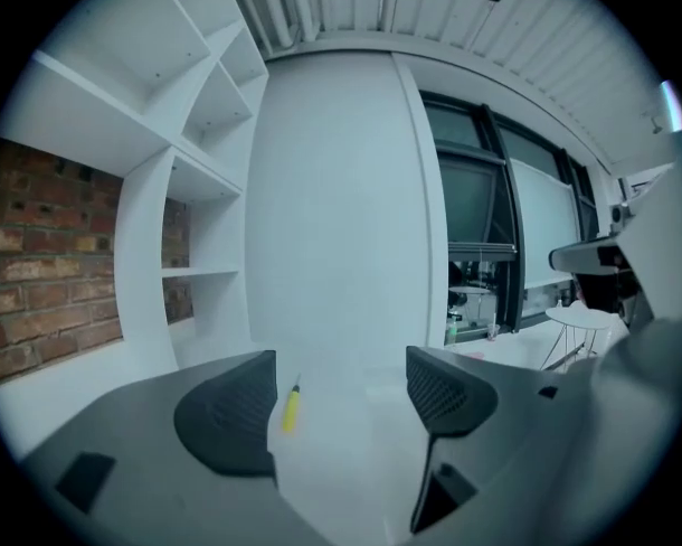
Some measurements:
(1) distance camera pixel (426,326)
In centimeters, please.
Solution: 76.6 cm
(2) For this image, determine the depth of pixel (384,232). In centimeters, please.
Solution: 75.2 cm
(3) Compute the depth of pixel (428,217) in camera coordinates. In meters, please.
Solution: 0.740 m
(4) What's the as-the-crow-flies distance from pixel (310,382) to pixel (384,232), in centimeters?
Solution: 65.9 cm
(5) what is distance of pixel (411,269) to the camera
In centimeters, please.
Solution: 75.8 cm
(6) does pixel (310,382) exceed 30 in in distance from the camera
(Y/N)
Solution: N
